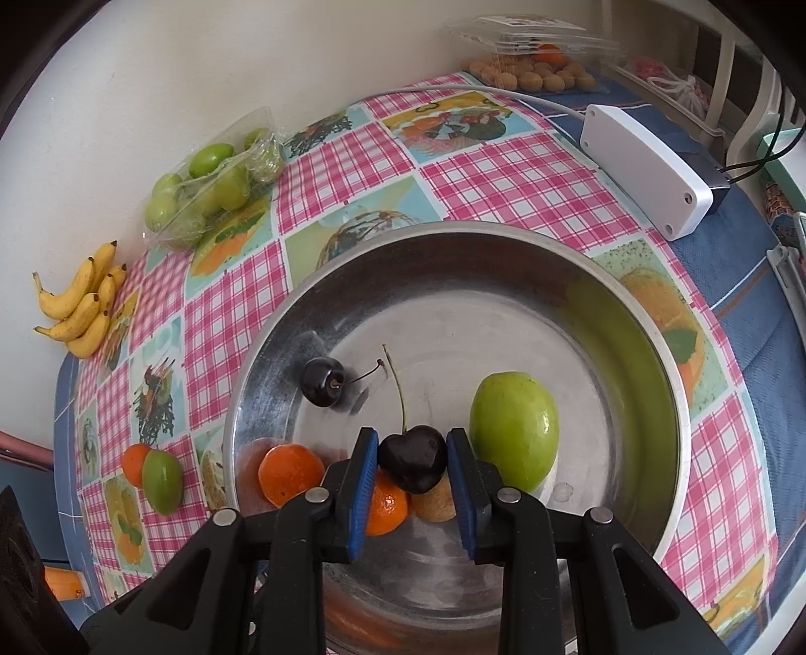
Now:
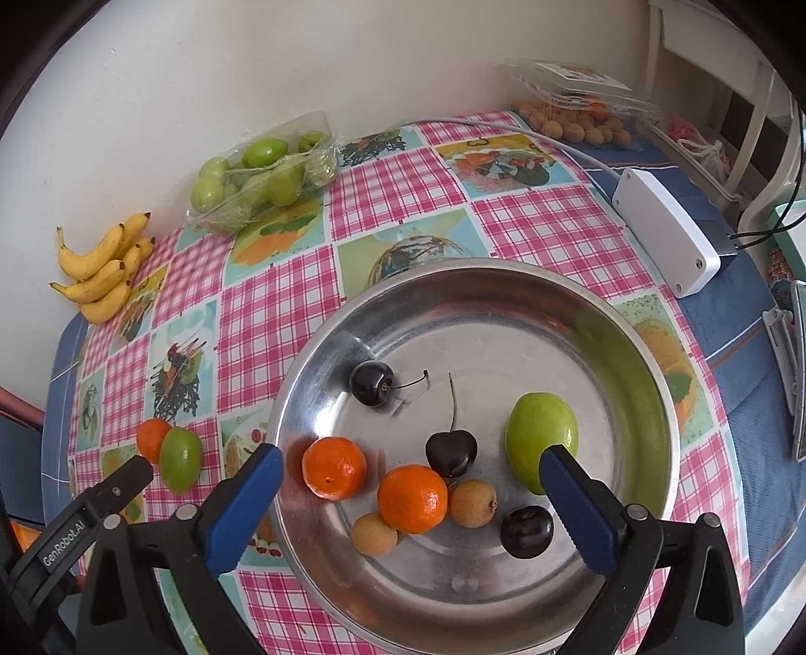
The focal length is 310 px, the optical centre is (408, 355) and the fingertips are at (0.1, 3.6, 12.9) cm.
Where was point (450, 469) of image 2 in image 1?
[411, 471]
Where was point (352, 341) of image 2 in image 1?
[298, 339]
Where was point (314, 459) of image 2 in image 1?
[267, 473]
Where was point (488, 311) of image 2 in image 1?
[444, 283]
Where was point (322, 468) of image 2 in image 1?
[275, 482]
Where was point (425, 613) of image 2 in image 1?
[406, 627]
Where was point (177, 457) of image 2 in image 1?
[158, 481]
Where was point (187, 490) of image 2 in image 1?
[175, 511]
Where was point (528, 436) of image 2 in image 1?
[492, 428]
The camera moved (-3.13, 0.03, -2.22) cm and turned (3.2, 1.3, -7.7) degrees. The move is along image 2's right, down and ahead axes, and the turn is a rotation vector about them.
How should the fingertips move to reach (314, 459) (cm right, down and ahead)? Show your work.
Match in image 1: (267, 473)
Lens distortion: too large to triangulate
Depth by eye ≈ 15.6 cm
Right of the camera ≈ -5.1 cm
Down from the camera ≈ 5.7 cm
Offset = (right, down, depth) - fingertips = (-5.1, 5.7, 15.6) - (0.1, 3.6, 12.9) = (-5.2, 2.1, 2.7) cm
Between the fingers? no
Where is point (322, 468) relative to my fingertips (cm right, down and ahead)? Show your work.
Match in image 1: (275, 482)
Lens distortion: too large to triangulate
Depth by eye ≈ 15.3 cm
Right of the camera ≈ -4.6 cm
Down from the camera ≈ 6.1 cm
Offset = (right, down, depth) - fingertips = (-4.6, 6.1, 15.3) - (0.1, 3.6, 12.9) = (-4.7, 2.5, 2.4) cm
Between the fingers? no
